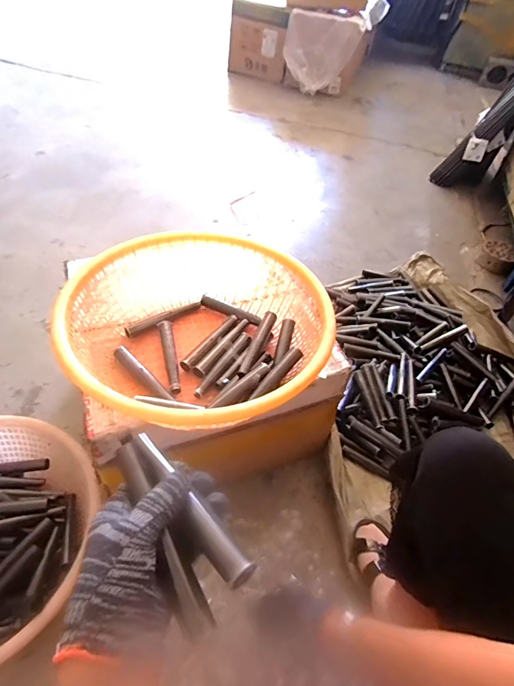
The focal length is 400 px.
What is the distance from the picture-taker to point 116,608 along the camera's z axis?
244 millimetres

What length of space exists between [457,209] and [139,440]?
170.0cm

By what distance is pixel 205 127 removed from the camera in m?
2.21

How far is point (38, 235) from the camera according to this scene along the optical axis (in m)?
1.32

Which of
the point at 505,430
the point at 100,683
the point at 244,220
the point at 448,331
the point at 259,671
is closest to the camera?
the point at 100,683

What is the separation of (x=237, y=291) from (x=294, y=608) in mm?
562

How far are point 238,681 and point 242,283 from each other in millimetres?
655

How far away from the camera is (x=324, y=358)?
0.55 meters

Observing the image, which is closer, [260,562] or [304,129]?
[260,562]

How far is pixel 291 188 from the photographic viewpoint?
1645 mm

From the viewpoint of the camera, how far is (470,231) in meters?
1.61

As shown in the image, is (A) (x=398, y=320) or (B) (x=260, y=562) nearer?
(B) (x=260, y=562)

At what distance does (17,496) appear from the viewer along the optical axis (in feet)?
2.49

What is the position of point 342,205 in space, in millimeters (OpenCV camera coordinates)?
(343, -552, 1616)

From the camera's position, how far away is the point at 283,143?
6.756ft

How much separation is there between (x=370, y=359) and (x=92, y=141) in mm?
1782

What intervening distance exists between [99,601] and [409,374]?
881mm

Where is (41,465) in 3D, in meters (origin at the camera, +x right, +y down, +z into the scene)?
(-0.423, 0.241, 0.788)

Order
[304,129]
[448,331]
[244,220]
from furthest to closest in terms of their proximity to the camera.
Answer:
[304,129]
[244,220]
[448,331]

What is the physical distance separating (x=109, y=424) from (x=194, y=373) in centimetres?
14.9

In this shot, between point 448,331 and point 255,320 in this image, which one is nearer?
point 255,320

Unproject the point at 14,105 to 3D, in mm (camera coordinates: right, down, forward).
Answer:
(-1200, -1175, 1988)

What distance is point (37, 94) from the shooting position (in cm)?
208.4
